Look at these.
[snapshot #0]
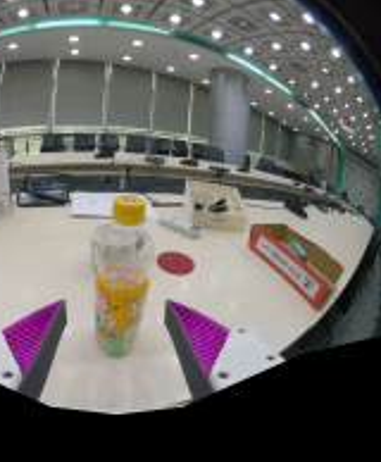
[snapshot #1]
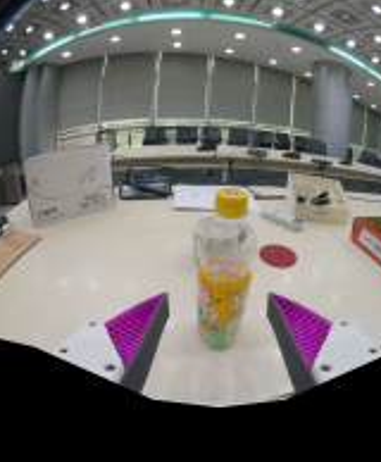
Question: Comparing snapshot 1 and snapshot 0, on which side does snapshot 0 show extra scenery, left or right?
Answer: right

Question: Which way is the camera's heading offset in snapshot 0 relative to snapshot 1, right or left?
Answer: right

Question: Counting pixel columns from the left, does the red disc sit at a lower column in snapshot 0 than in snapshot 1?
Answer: yes

